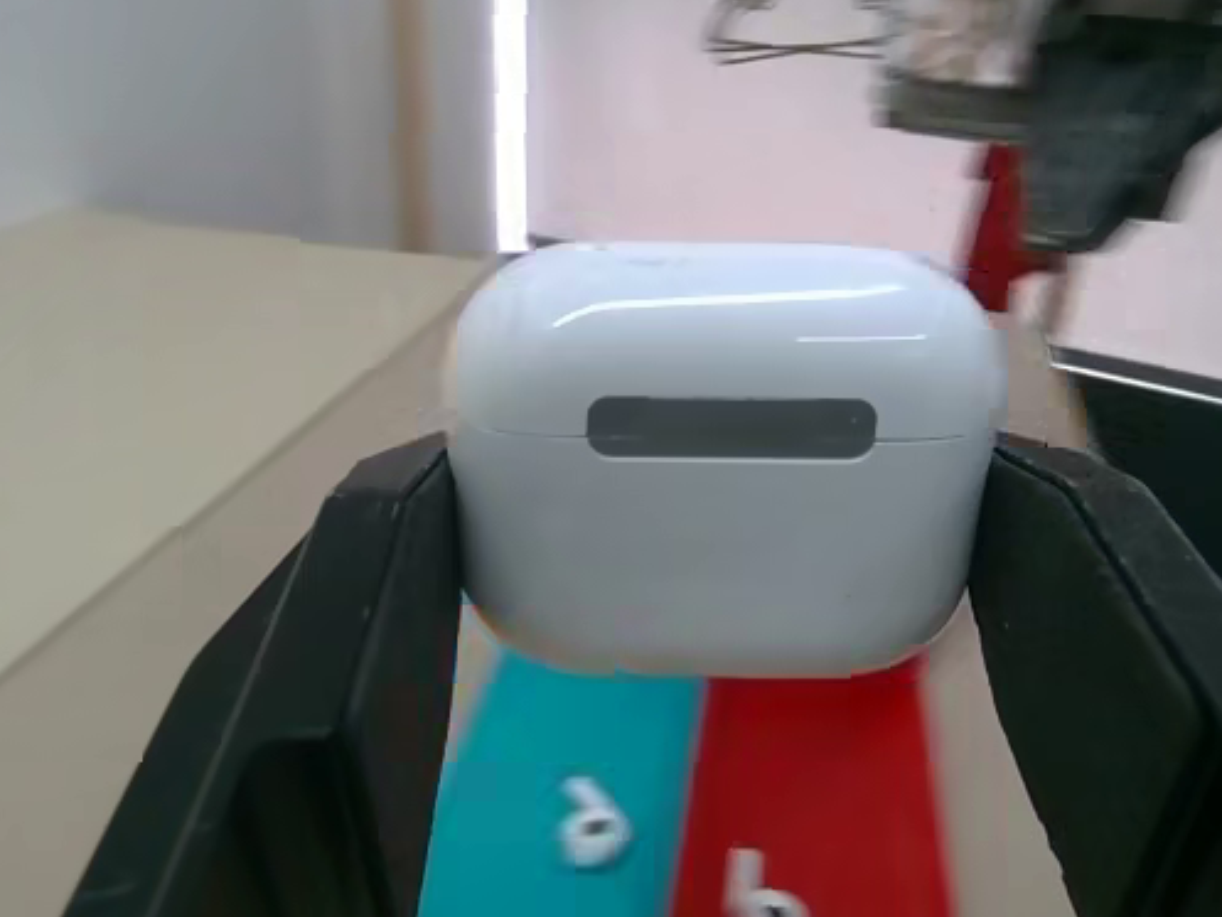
(1) If you could just squeeze the white earbud located at x=596, y=832 through an opening, would the white case located at x=721, y=446 make it through that same opening?
Solution: no
(2) If you need the shorter item, which of the white earbud located at x=596, y=832 or the white case located at x=721, y=446 should you not choose?
Solution: the white case
